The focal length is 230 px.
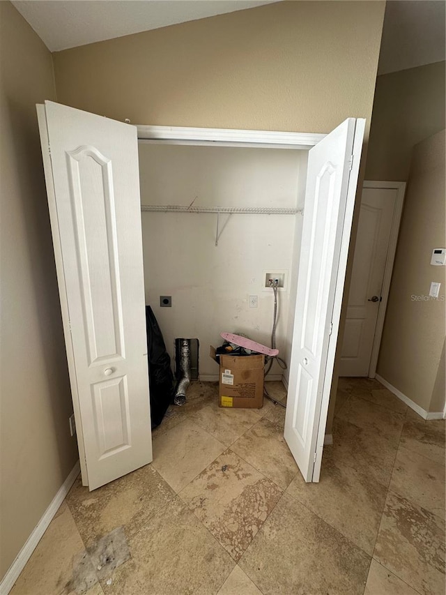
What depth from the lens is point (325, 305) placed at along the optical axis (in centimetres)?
127

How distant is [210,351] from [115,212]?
167 cm

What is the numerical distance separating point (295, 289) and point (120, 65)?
6.76 feet

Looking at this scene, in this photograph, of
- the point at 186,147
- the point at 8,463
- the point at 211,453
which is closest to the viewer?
the point at 8,463

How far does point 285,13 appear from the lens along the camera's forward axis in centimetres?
129

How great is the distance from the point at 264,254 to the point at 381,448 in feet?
6.29

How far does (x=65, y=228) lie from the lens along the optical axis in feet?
3.71

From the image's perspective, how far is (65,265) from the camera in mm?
1161

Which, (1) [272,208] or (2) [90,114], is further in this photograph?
(1) [272,208]

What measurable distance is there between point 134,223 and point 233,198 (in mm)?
1325

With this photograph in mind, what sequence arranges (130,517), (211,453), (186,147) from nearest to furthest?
1. (130,517)
2. (211,453)
3. (186,147)

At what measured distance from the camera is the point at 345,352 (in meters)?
2.75

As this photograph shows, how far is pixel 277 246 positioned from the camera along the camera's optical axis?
2.41 m

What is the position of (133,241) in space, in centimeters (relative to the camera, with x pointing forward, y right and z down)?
(129, -50, -31)

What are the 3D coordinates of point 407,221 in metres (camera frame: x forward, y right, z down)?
(2.36, 1.87, -0.77)

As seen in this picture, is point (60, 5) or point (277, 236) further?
point (277, 236)

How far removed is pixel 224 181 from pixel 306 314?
1.56 meters

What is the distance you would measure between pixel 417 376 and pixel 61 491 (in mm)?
3004

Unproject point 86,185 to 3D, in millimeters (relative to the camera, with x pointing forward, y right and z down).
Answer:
(1140, -670, -552)

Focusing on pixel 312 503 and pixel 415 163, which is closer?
pixel 312 503

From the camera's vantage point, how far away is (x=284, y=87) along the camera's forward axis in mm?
1346

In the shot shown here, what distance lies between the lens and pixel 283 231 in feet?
7.81

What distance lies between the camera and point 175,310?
2518 mm
